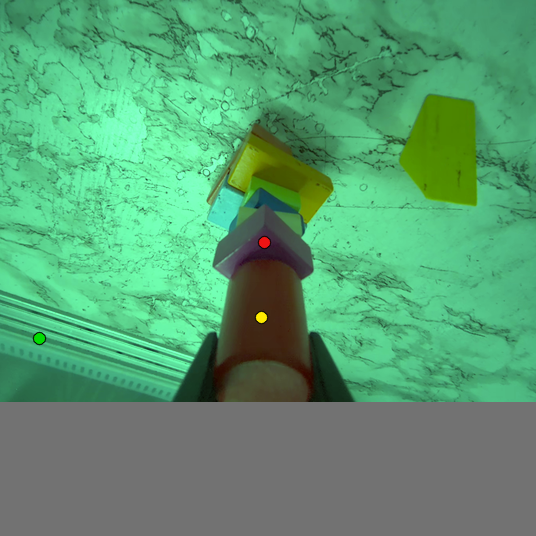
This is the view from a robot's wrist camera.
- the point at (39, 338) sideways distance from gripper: 27 cm to the left.
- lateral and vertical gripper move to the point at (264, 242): 0 cm to the right, 3 cm up.
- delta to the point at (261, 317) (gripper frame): 0 cm to the right, 2 cm up, 1 cm back.
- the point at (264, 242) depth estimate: 10 cm.
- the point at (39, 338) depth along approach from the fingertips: 16 cm.
